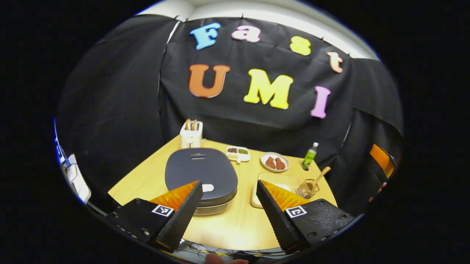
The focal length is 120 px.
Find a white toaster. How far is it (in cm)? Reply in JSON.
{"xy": [191, 134], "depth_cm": 56.0}
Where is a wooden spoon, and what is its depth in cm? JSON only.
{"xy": [322, 174], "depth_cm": 36.4}
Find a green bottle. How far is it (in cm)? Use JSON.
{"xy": [309, 155], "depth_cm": 59.0}
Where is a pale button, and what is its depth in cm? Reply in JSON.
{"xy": [208, 187], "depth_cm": 24.0}
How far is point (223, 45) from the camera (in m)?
0.659
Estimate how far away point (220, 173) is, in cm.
30.0
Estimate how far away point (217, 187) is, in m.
0.248
